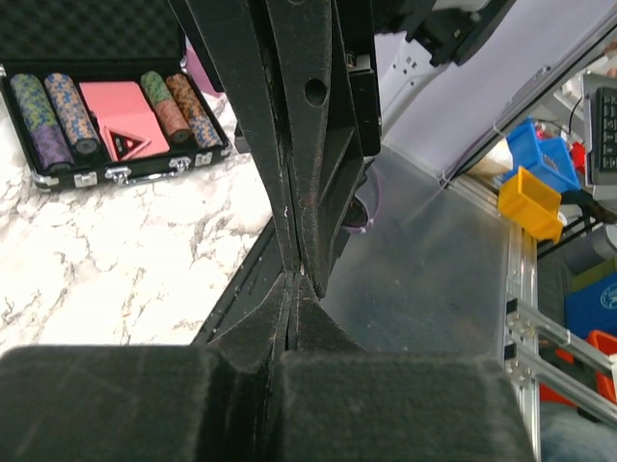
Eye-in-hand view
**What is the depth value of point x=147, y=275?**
53.5 centimeters

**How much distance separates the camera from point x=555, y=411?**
77.9 centimeters

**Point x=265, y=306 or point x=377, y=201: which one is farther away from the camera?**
point x=377, y=201

